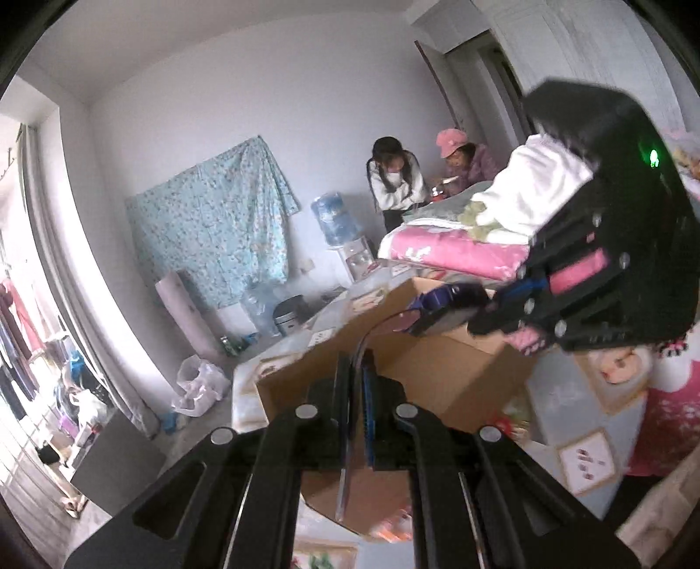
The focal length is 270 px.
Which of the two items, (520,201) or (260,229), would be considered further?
(260,229)

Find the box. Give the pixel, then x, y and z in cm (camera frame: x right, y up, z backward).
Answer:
(438, 372), at (12.7, -11.2, -36.3)

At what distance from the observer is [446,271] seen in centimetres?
60.4

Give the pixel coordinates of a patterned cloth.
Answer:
[586,447]

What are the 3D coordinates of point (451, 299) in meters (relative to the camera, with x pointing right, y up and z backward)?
(0.059, -0.002, -0.151)

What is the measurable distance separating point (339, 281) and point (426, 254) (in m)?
1.507

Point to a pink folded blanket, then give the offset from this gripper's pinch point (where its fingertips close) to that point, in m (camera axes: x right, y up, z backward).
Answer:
(455, 256), offset (0.275, 0.135, -0.529)

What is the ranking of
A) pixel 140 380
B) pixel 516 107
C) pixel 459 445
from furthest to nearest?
pixel 516 107
pixel 140 380
pixel 459 445

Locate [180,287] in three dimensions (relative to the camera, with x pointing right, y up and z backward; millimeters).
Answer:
(-1209, 54, -1635)

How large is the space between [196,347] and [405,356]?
177.1 cm

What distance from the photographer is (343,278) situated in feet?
7.134

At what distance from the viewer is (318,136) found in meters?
1.890

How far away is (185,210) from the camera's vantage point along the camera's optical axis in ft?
5.478

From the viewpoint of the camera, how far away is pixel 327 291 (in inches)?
88.51

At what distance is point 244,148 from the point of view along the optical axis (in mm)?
1727

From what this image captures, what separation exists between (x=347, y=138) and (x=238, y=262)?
1342 mm

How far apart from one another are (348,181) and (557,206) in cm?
181.5

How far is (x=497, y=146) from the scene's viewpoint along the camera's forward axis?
2.668 meters

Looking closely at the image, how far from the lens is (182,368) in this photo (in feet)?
4.887

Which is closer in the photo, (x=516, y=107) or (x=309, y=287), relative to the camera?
(x=309, y=287)
